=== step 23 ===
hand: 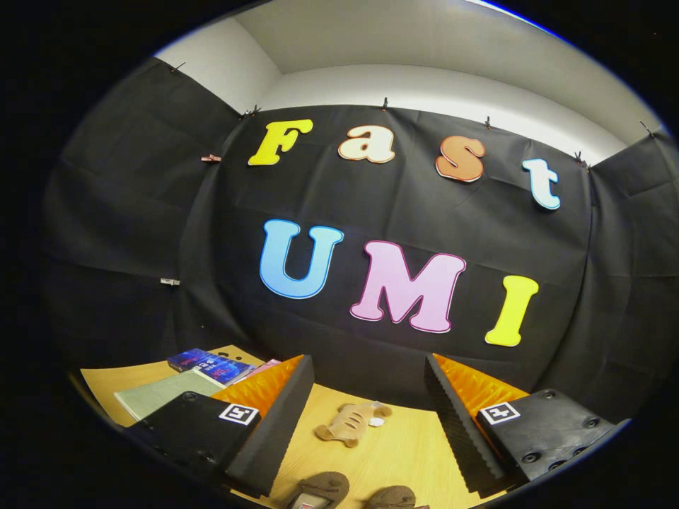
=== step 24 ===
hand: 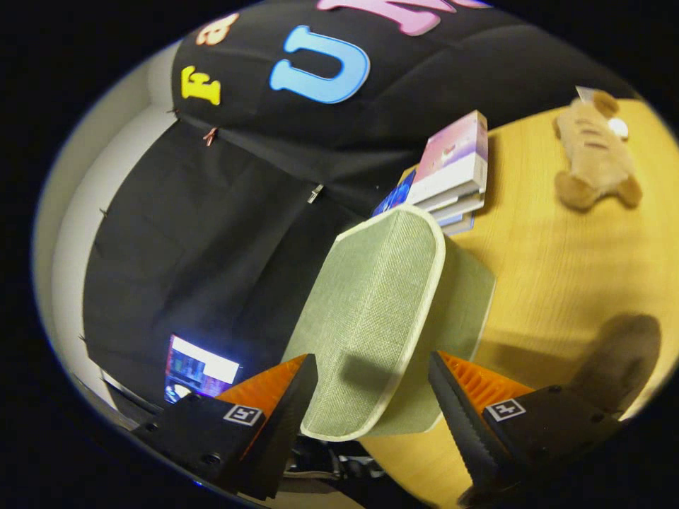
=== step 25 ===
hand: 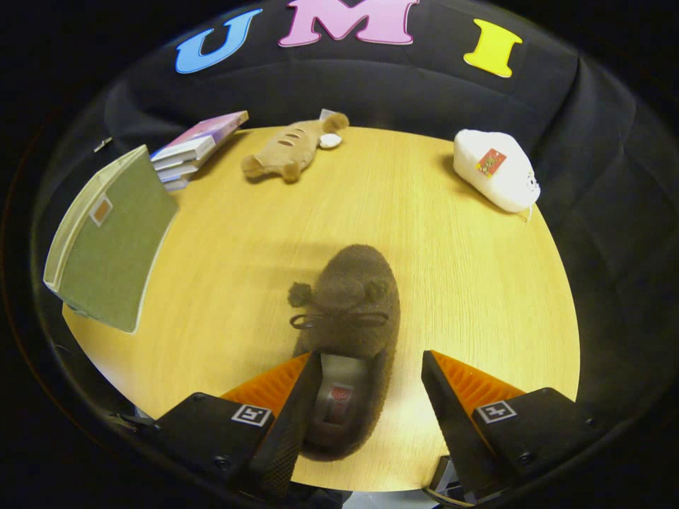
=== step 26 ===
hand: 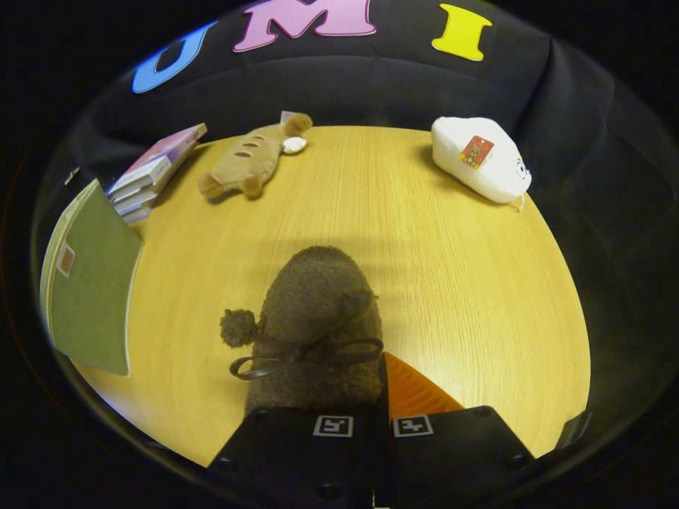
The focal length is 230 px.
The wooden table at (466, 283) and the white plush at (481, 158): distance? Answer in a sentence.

In the real scene, the wooden table at (466, 283) and the white plush at (481, 158) are separated by 17.7 cm, point to point.

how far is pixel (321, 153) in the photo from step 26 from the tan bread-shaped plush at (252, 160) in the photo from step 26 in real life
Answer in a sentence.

The estimated distance from pixel (321, 153) in the photo from step 26 to the tan bread-shaped plush at (252, 160) in the photo from step 26 is 13.8 cm.

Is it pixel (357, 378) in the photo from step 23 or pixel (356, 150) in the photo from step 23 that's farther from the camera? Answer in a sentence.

Depth comparison of pixel (357, 378) in the photo from step 23 and pixel (356, 150) in the photo from step 23: the farther is pixel (356, 150) in the photo from step 23.

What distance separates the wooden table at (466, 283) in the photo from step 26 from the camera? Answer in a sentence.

From the look of it, the wooden table at (466, 283) in the photo from step 26 is 23.7 cm from the camera.

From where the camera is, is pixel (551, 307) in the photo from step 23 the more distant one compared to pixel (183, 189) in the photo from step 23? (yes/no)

No.

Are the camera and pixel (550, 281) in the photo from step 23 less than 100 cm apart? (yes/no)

Yes.

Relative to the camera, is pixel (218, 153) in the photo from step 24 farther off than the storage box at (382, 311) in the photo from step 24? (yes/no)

Yes.

